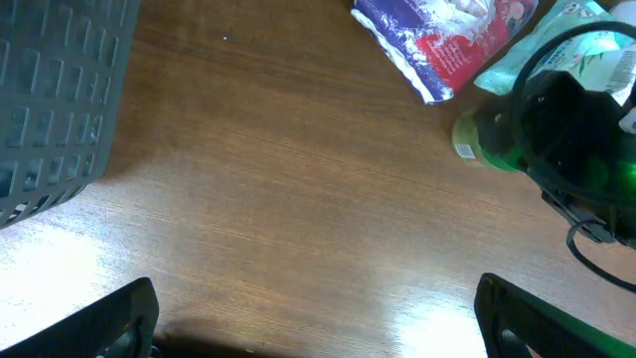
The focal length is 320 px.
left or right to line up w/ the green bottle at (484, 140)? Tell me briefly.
The answer is right.

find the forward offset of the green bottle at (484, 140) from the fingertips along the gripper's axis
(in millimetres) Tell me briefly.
Looks like 162 mm.

